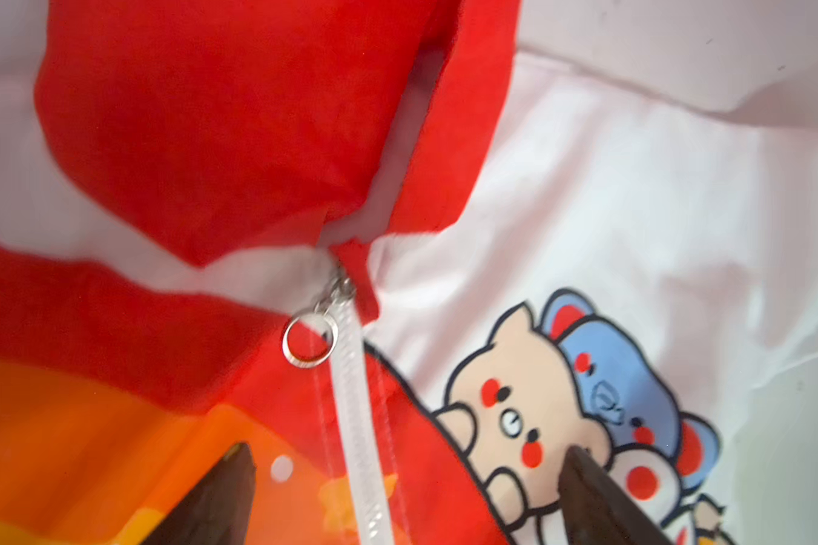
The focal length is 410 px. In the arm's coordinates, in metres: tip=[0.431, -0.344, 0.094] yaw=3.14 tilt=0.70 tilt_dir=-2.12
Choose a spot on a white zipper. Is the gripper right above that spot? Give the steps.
White zipper: at (335, 306)
Spot straight below the gripper: (326, 396)
Error right in the picture ≈ 0.003 m
Error up in the picture ≈ 0.032 m
Picture right, in the arm's axes = (cos(yaw), sin(yaw)) = (cos(3.14), sin(3.14)) = (-1.000, 0.002)
Picture up, in the arm's axes = (-sin(yaw), cos(yaw)) = (-0.002, -1.000)
Move = error right × picture right + error up × picture up = 0.003 × (-1.000, 0.002) + 0.032 × (-0.002, -1.000) = (-0.003, -0.032) m
Target = tip + move = (0.431, -0.344) + (-0.003, -0.032) = (0.428, -0.376) m
Distance to move = √((-0.003)² + (-0.032)²) = 0.032 m
Lined up (within 0.02 m)? 0.032 ≥ 0.02, so no
